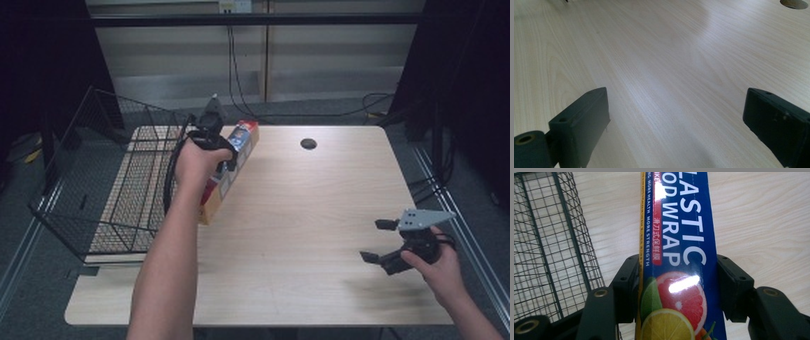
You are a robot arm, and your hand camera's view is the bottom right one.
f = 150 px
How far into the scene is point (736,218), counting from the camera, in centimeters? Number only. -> 28.5
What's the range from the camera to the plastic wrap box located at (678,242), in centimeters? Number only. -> 8.6
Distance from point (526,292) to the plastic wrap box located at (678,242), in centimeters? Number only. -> 26.9
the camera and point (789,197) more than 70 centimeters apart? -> no
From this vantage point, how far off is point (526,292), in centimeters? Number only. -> 23.1
